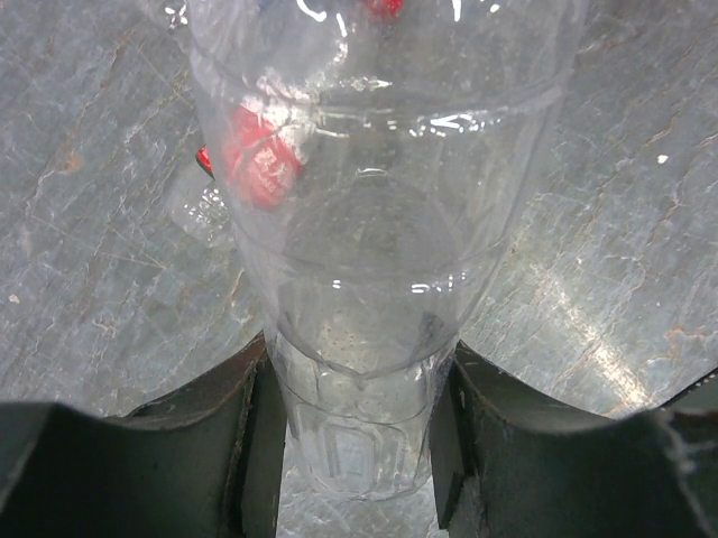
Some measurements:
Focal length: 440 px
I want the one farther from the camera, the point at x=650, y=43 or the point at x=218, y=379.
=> point at x=650, y=43
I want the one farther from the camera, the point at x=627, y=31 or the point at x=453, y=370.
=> point at x=627, y=31
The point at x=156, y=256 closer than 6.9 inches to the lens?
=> no
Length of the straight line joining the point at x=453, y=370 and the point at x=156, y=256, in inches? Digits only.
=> 12.6
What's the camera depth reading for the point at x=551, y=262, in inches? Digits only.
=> 13.2
